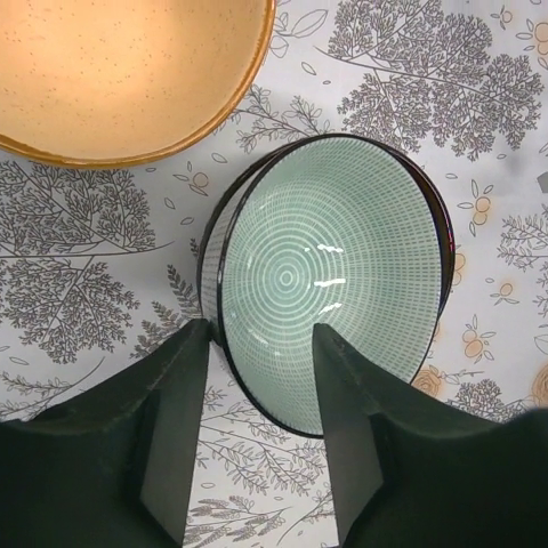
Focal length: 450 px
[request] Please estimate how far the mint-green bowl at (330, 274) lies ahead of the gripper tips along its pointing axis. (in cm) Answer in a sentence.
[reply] The along-axis distance from the fingertips to the mint-green bowl at (330, 274) works out to 5.4 cm.
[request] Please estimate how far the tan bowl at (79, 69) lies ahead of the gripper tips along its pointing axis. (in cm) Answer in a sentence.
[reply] The along-axis distance from the fingertips to the tan bowl at (79, 69) works out to 9.2 cm.
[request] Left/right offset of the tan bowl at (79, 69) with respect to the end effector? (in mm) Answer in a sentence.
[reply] Measured left/right from the fingertips, the tan bowl at (79, 69) sits 71 mm left.
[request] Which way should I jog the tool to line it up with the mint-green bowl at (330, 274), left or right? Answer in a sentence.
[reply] To bring the tool in line with the mint-green bowl at (330, 274), nudge it right.
